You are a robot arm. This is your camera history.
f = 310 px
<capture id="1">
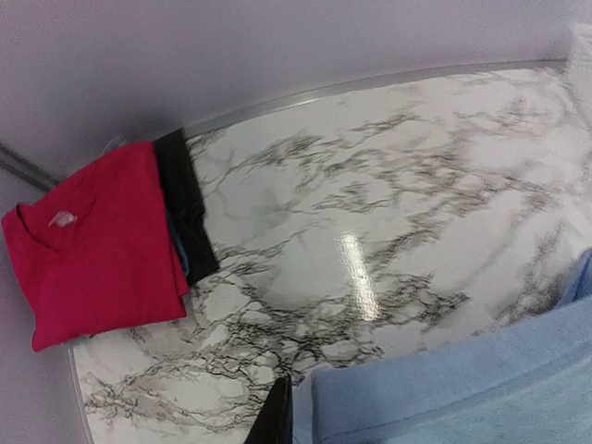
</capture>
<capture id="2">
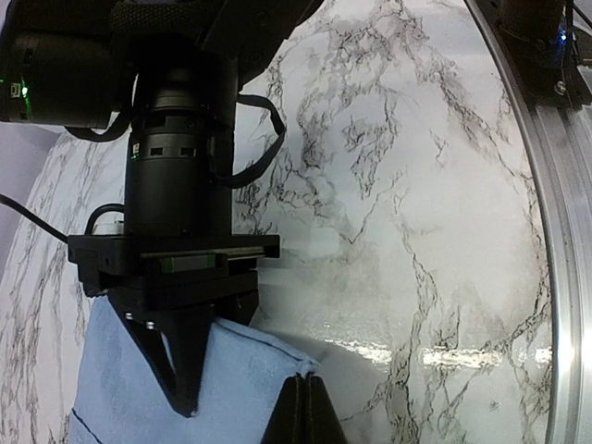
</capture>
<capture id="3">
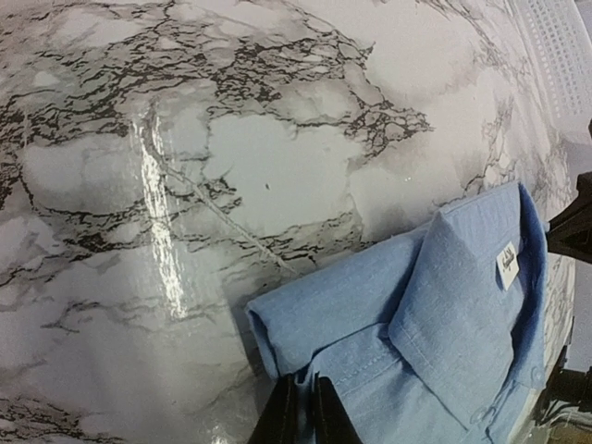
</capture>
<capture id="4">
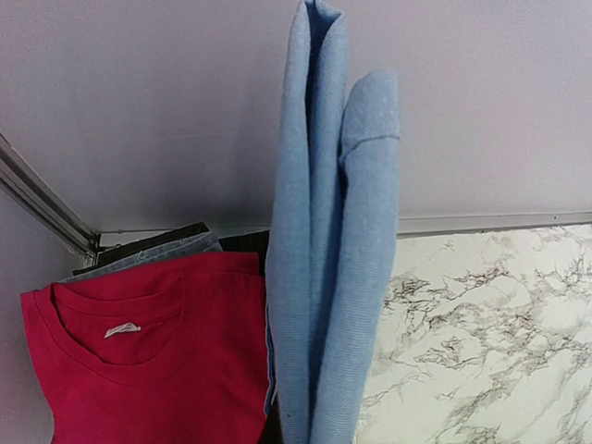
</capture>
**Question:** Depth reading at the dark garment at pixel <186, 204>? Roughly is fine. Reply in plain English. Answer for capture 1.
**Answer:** The depth at the dark garment at pixel <186, 204> is 37 cm.

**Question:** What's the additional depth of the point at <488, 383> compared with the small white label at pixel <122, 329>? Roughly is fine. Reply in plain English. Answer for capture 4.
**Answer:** The front-to-back separation from the small white label at pixel <122, 329> back to the point at <488, 383> is 7 cm.

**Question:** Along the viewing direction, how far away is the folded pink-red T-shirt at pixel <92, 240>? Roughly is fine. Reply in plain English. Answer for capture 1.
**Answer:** In camera coordinates, the folded pink-red T-shirt at pixel <92, 240> has a depth of 32 cm.

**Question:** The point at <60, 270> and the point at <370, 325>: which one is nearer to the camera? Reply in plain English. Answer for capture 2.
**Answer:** Looking at the point at <60, 270> and the point at <370, 325>, the camera sits closer to the point at <370, 325>.

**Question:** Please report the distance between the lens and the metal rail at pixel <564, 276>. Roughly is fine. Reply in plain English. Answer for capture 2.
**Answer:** The depth at the metal rail at pixel <564, 276> is 14 cm.

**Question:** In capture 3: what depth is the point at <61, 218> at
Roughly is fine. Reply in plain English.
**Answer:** The point at <61, 218> has a depth from the camera of 7 cm.

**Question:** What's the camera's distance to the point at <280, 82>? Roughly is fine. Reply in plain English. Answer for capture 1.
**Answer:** Looking through the camera, the point at <280, 82> is about 41 cm away.

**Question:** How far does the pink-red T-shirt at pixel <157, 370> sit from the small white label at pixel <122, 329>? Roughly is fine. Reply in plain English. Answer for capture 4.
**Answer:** Going straight from the small white label at pixel <122, 329> to the pink-red T-shirt at pixel <157, 370> covers 5 cm.

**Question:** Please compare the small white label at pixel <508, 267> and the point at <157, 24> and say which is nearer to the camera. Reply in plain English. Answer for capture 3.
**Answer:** When the small white label at pixel <508, 267> and the point at <157, 24> are compared by distance to the camera, the closer is the point at <157, 24>.

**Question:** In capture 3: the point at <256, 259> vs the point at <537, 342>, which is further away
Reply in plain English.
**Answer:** Of the point at <256, 259> and the point at <537, 342>, the more remote from the camera is the point at <537, 342>.

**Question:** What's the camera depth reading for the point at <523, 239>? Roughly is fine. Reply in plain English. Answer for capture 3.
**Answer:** The point at <523, 239> has a depth from the camera of 17 cm.

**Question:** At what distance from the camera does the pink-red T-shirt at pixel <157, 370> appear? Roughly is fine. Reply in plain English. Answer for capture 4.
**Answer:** From where the picture was taken, the pink-red T-shirt at pixel <157, 370> is about 25 cm away.

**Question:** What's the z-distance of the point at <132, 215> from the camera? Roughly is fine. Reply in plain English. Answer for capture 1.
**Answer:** The distance from the camera to the point at <132, 215> comes out to 32 cm.

